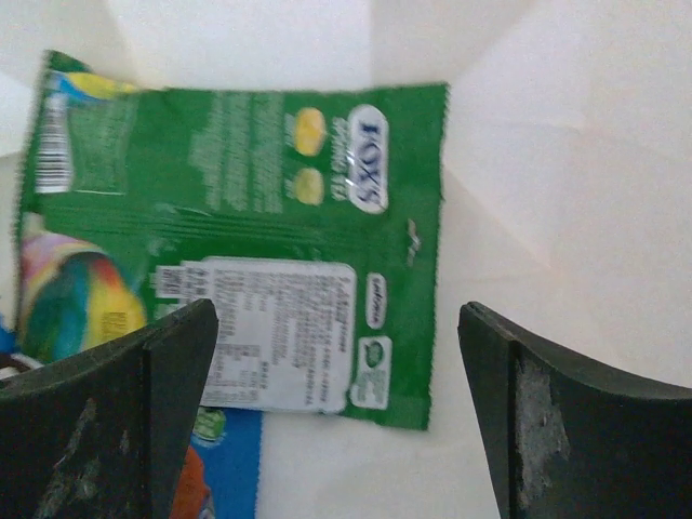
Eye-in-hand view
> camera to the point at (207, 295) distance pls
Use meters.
Approximately 0.161 m.
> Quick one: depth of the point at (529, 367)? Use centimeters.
Depth: 8.9 cm.
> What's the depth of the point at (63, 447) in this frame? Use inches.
2.8 in.
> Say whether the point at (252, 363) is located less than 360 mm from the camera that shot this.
Yes.
